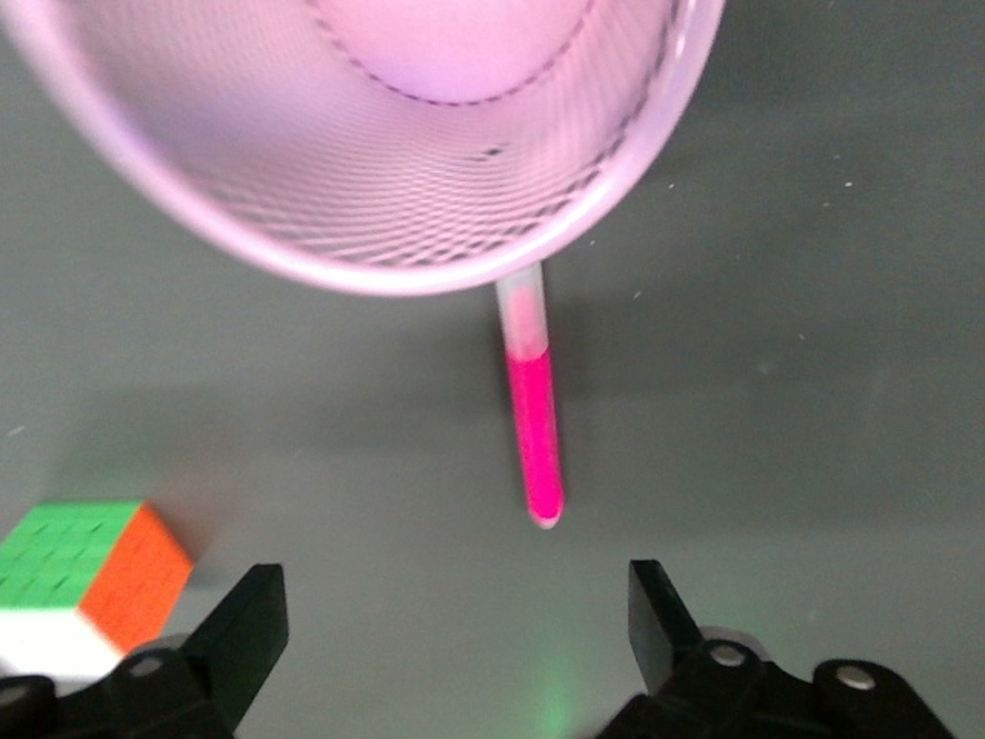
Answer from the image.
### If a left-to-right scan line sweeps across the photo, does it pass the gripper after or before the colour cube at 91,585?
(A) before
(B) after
B

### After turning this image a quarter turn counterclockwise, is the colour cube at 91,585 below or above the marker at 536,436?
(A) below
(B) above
A

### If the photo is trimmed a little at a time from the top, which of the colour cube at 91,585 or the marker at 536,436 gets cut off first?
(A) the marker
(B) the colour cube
A

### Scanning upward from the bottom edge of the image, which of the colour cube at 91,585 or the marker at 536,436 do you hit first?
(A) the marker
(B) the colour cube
B

